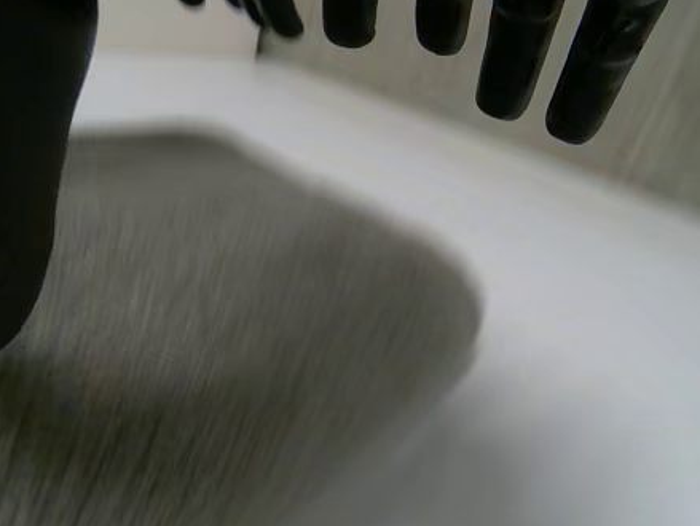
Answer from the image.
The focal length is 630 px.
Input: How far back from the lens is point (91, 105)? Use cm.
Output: That's 56.7cm.
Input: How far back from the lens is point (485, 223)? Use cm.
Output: That's 48.2cm.
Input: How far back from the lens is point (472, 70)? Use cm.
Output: That's 73.3cm.
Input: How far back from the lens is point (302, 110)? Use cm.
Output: That's 68.9cm.
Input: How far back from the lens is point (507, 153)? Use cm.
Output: That's 69.1cm.
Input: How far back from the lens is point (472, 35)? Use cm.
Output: That's 72.2cm.
